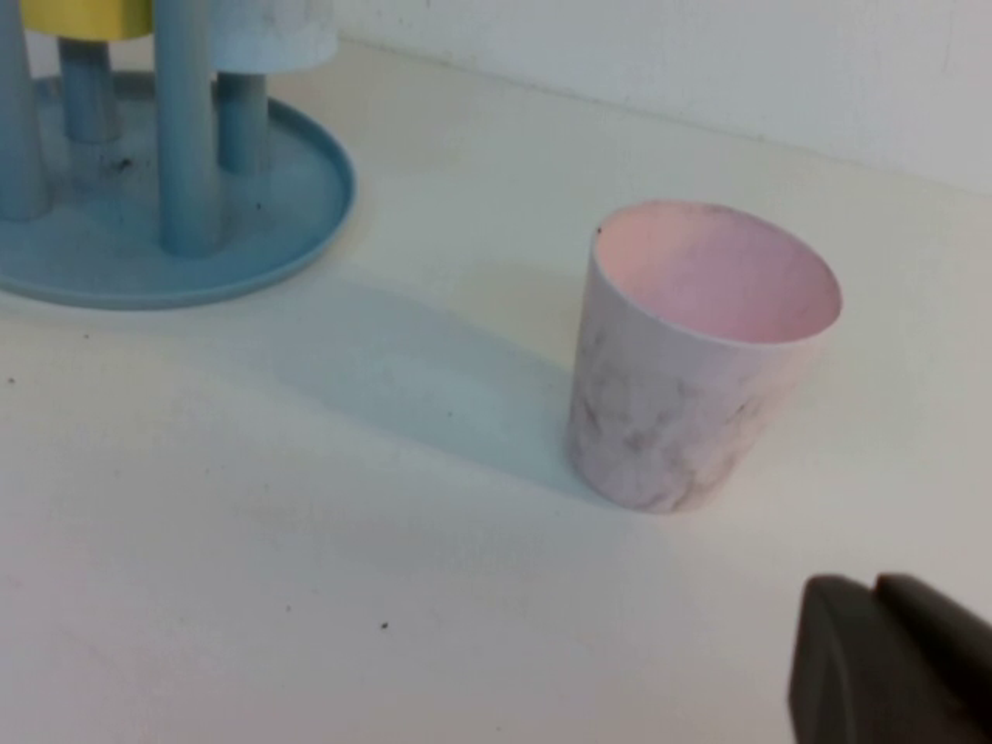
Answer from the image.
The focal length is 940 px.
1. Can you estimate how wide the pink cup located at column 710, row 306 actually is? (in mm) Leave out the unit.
69
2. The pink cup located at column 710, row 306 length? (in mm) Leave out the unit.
108
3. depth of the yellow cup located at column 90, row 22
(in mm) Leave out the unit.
395
